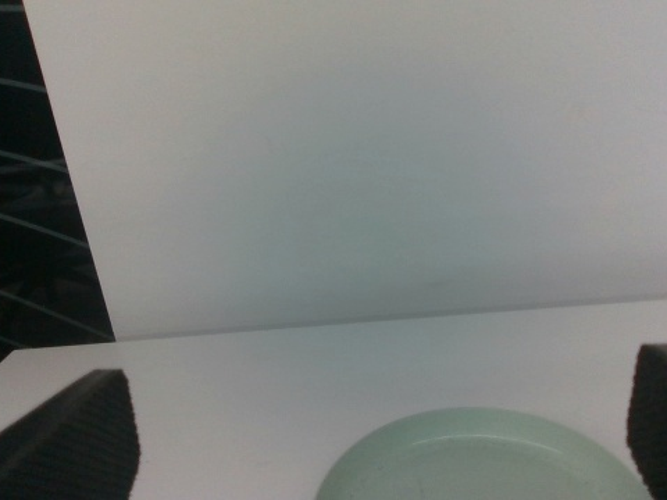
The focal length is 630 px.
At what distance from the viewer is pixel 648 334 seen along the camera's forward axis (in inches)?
20.58

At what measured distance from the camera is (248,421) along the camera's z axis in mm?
474

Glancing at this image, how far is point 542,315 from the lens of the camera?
0.573m

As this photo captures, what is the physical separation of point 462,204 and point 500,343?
0.459ft

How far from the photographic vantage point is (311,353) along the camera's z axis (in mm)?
559

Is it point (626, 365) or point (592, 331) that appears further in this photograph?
point (592, 331)

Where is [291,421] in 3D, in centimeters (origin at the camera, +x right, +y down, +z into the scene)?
(-3.1, 12.7, 46.8)

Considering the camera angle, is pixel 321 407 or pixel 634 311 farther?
pixel 634 311

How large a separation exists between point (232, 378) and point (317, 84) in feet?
0.874

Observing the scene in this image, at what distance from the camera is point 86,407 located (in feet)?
0.337

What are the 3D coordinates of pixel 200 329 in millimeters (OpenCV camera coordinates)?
(-136, 82, 655)

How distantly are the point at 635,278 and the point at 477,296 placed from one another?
159 mm

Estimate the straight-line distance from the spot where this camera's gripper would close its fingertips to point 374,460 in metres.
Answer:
0.307

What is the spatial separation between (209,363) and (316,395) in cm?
11.9

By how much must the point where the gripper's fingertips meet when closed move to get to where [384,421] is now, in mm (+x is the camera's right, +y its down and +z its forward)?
(27, 95, 336)

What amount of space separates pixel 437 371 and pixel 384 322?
101mm

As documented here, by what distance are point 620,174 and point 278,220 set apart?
0.326 meters

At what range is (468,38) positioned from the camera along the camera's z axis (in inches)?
21.28

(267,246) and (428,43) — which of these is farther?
(267,246)

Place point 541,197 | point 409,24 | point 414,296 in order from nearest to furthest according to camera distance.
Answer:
point 409,24 → point 541,197 → point 414,296

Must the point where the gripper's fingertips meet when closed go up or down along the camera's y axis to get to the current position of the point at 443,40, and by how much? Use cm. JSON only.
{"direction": "up", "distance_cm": 21.0}

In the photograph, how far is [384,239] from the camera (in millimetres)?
613

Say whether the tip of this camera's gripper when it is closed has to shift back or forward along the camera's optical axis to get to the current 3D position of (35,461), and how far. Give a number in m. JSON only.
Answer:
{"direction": "back", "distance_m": 0.029}

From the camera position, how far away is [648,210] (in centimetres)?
59.3

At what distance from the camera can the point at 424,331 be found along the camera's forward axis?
0.573m

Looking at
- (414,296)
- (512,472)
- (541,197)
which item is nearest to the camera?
(512,472)

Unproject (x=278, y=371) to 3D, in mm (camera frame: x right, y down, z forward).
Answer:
(-47, 104, 537)
